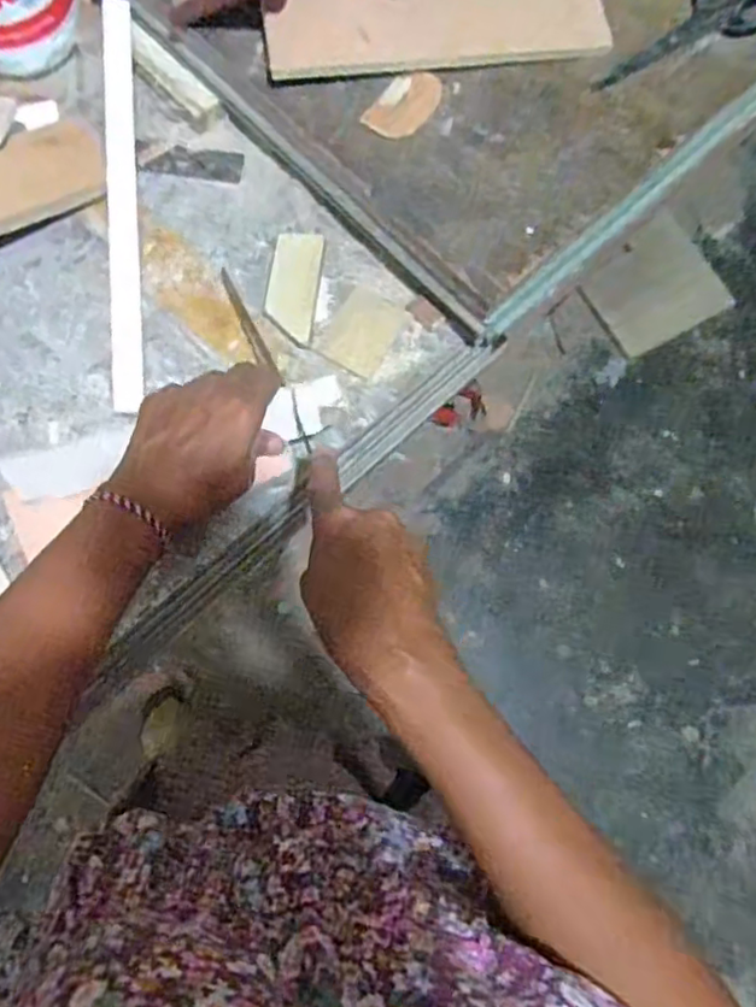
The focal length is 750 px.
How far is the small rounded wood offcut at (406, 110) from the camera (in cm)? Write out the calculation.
Edges: (433, 73), (378, 135)
True size ≈ 5.6 cm
Size in the image = √((433 − 378)² + (135 − 73)²) = 83 px
Distance from the camera = focal length × true size ÷ size in the image = 750 × 5.6 ÷ 83 = 50.6 cm
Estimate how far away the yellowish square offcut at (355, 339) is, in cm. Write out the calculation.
Edges: (382, 296), (339, 367)
True size ≈ 5.7 cm
Size in the image = √((382 − 339)² + (367 − 296)²) = 83 px
Distance from the camera = focal length × true size ÷ size in the image = 750 × 5.7 ÷ 83 = 51.5 cm
